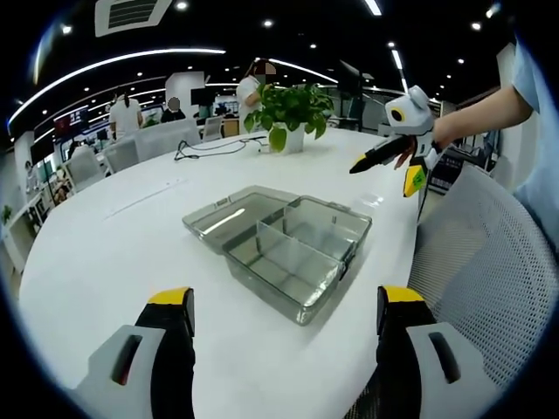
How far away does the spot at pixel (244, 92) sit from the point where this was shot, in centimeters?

138.6 centimeters

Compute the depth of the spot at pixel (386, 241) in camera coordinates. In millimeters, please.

258 millimeters

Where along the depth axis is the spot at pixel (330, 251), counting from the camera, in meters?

0.242 meters

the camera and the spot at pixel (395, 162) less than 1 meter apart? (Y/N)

Y

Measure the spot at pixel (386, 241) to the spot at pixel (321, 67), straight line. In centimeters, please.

588.1 centimeters

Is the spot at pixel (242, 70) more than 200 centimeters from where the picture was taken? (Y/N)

Y

